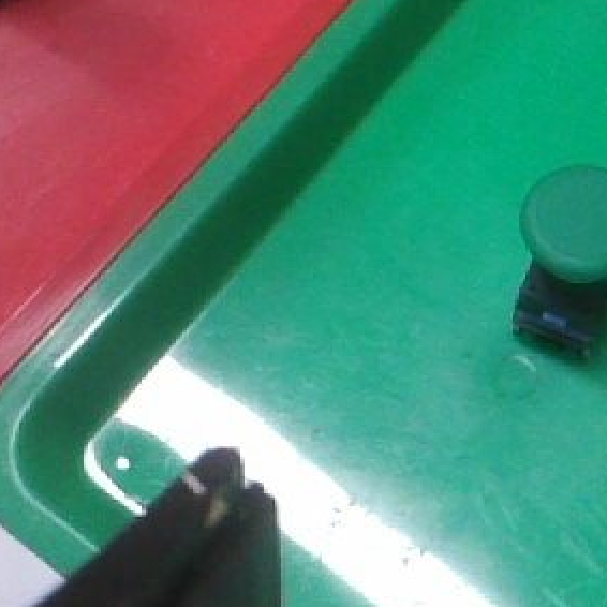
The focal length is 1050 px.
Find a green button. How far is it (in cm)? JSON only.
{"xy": [584, 219], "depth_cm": 31.3}
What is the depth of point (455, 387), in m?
0.368
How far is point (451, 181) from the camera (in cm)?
40.2
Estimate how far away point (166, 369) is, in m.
0.368
